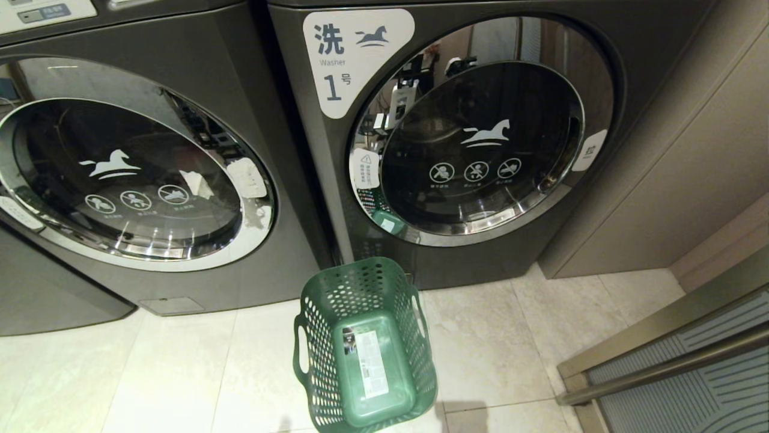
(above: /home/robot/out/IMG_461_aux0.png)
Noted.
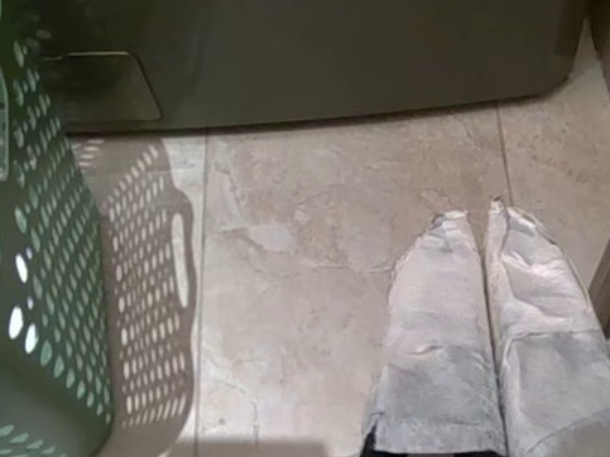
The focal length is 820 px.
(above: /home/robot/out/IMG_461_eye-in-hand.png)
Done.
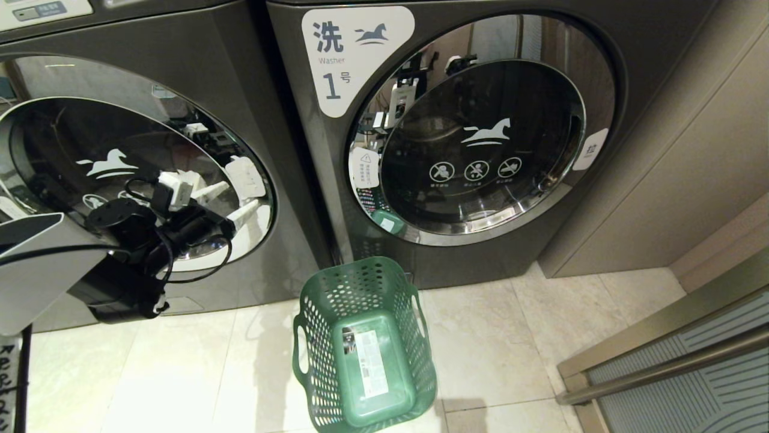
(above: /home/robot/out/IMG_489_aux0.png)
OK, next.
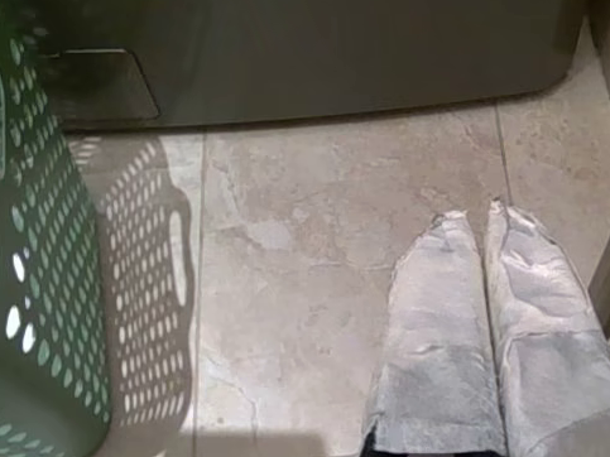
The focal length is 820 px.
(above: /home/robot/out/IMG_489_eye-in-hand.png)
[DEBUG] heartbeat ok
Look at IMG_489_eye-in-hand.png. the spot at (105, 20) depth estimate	0.805 m
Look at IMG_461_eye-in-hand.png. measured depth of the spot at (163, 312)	0.854 m
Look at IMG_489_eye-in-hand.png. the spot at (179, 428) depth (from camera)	0.788 m
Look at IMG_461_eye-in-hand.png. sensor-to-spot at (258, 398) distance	0.795 m
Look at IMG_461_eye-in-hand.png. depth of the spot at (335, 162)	0.915 m
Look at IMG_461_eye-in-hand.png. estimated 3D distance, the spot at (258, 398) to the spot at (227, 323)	0.086 m
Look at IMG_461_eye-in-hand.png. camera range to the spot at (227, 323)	0.838 m
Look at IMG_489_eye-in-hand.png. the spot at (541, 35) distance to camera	0.827 m
